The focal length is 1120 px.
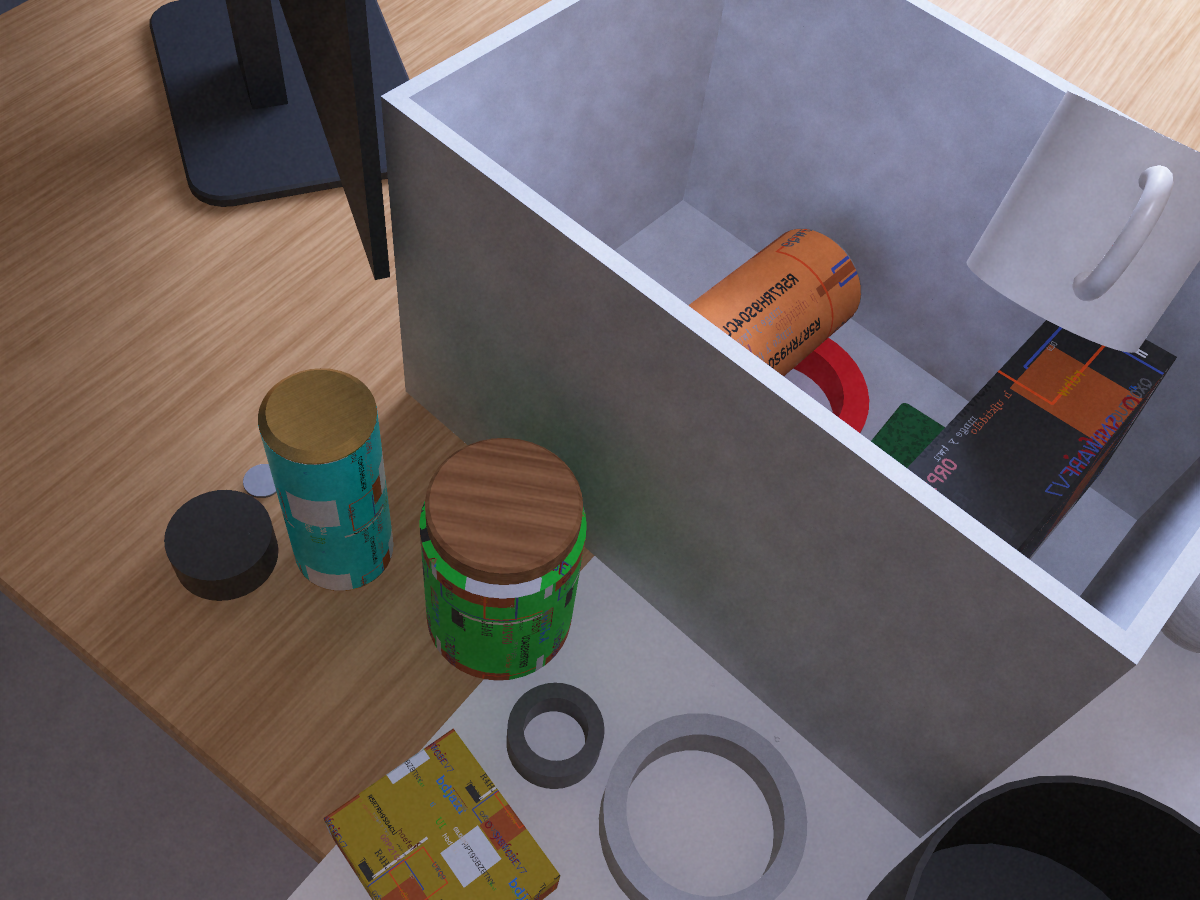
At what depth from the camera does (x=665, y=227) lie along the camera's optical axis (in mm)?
773

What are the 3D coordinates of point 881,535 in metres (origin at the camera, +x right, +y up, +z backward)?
(0.109, -0.033, -0.432)

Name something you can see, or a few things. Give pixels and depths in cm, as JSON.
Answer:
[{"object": "coin", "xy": [259, 481], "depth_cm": 63.3}, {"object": "cylinder", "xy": [221, 545], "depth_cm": 58.5}]

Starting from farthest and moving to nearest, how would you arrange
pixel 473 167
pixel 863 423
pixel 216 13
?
pixel 216 13 > pixel 863 423 > pixel 473 167

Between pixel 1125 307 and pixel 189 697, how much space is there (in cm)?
48.0

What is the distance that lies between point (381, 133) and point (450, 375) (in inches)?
10.15

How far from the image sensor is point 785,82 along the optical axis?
2.174 ft

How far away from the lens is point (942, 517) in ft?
1.315

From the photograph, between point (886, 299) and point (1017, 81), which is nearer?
point (1017, 81)

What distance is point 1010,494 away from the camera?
50.3 cm

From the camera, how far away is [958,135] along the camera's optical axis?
602 millimetres

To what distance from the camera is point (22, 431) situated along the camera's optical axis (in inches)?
25.15

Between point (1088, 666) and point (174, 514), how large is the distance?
446 millimetres

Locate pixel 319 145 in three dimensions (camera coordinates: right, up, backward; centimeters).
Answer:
(-19.5, 21.1, -77.6)

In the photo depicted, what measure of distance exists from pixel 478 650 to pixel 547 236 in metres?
0.207

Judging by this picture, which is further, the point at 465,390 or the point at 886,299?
the point at 886,299

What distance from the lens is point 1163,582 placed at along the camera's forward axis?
1.294 feet

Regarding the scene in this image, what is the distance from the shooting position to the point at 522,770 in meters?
0.548
